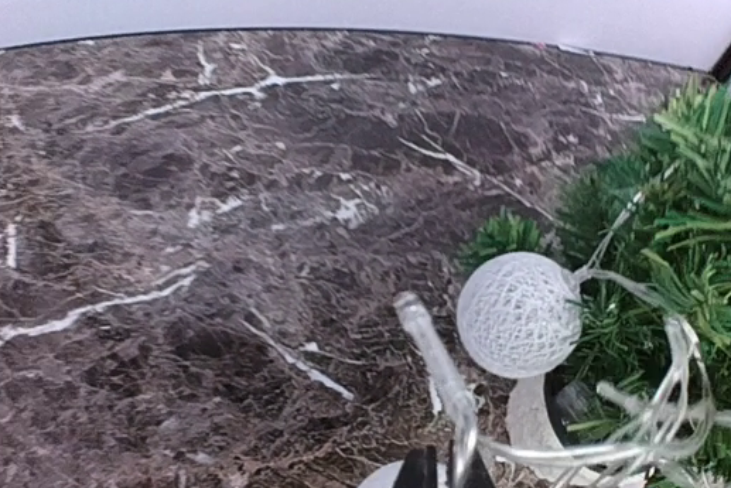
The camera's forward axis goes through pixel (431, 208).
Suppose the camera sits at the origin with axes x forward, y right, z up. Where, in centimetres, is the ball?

[16.8, 3.1, -3.8]

